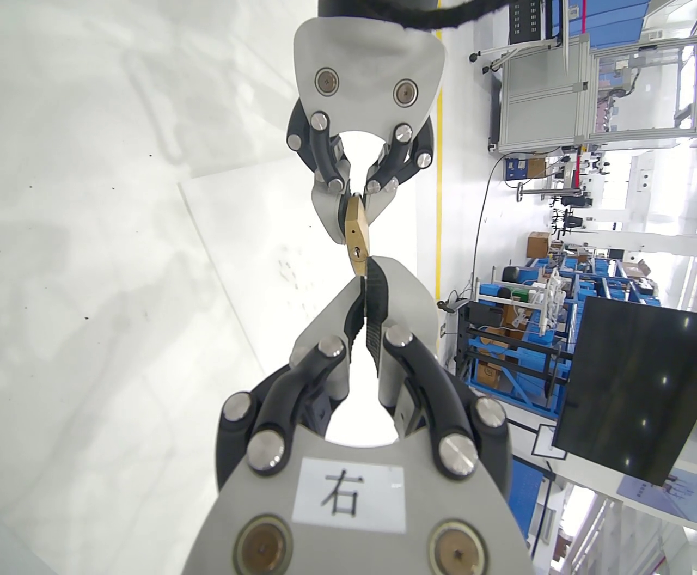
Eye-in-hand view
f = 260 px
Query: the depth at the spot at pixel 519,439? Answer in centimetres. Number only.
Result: 264.3
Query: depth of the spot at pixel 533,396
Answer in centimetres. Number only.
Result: 239.2
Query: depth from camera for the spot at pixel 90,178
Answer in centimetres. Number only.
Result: 17.6
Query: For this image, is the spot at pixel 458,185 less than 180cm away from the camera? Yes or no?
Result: no
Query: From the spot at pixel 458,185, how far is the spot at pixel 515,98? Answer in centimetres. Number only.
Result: 117.7
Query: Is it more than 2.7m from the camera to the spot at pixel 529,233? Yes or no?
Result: yes
